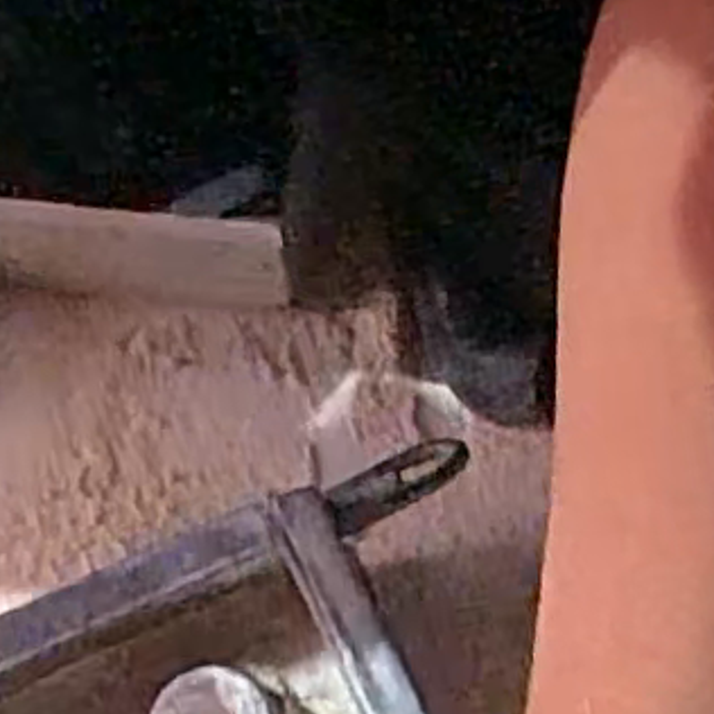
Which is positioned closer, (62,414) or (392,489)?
(392,489)

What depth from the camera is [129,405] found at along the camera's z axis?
646 millimetres

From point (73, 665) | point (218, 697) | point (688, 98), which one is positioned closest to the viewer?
point (688, 98)

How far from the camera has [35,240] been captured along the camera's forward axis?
62.8cm

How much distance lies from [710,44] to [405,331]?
1.363ft

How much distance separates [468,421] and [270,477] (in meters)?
0.097

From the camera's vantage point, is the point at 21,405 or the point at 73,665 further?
the point at 21,405

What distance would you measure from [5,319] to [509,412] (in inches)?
9.64

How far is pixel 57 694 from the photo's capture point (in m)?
0.522

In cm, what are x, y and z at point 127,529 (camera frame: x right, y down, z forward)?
(-10.5, 8.1, 62.5)

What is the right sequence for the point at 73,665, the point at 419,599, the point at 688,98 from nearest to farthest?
the point at 688,98
the point at 73,665
the point at 419,599

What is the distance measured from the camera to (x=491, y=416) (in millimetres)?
621

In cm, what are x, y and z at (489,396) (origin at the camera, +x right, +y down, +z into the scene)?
(6.2, 1.9, 62.2)

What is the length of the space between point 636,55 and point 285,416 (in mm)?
415

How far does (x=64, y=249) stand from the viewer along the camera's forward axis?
0.631 meters

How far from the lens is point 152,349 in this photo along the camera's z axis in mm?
653

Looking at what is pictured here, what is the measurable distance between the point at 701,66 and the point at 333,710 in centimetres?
34.2

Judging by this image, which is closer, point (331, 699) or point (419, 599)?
point (331, 699)

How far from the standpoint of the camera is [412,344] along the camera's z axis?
636mm

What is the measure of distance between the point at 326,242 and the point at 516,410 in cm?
12.3

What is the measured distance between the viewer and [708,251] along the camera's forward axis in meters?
0.209

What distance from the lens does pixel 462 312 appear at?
0.631 meters

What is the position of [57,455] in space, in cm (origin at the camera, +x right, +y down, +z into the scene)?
(-13.9, 4.7, 63.9)
